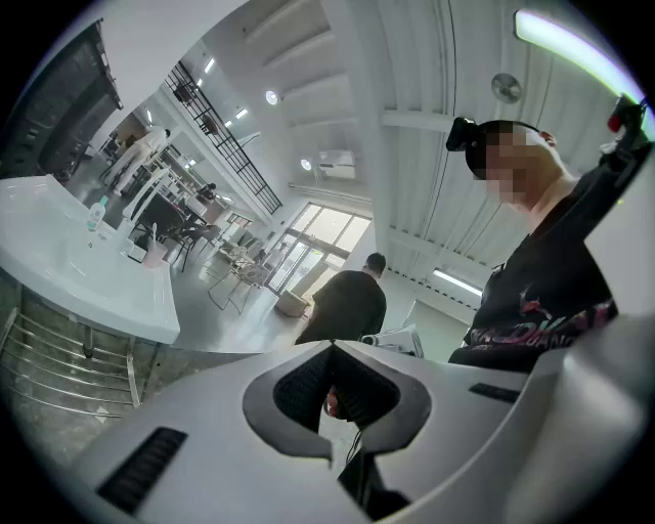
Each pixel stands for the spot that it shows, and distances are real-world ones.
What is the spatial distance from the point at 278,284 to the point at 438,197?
4996 mm

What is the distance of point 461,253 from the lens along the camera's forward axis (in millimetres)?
2066

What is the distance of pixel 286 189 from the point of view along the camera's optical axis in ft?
20.704

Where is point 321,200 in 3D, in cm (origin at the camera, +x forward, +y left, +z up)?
(604.3, 32.0, 262.3)

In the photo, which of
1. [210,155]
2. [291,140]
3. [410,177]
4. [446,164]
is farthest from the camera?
[291,140]

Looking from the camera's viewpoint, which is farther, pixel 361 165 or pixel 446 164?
pixel 361 165

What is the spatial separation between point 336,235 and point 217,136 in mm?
5467

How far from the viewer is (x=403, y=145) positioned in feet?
4.513

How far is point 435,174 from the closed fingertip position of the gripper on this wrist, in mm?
2081

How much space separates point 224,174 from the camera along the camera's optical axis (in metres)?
4.191

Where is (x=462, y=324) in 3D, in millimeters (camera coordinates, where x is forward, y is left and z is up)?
(3077, -3350, -1540)

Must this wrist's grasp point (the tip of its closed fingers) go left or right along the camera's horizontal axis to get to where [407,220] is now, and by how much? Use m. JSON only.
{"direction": "right", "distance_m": 1.286}

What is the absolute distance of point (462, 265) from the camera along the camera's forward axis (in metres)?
2.061

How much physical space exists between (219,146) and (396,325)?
7697 mm

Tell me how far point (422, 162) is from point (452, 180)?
1.321ft

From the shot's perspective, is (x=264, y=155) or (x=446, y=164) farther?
(x=264, y=155)

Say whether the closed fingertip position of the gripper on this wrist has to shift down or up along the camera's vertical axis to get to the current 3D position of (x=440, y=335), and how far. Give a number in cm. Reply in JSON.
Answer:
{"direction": "down", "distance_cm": 172.4}

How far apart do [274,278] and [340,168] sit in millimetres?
4573

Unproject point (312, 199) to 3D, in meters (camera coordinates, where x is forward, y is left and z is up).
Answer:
(6.207, 0.716, 2.747)

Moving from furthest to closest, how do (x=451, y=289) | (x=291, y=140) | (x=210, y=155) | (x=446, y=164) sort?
(x=291, y=140) → (x=210, y=155) → (x=451, y=289) → (x=446, y=164)

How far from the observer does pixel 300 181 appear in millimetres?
6174

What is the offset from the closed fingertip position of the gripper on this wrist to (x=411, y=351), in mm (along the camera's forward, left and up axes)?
(82, -111, -73)

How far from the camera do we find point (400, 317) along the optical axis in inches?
142.25

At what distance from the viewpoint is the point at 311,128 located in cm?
439.2

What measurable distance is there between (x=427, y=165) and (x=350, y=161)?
3.944 m

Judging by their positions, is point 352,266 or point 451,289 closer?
point 451,289

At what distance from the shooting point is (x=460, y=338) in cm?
297.1
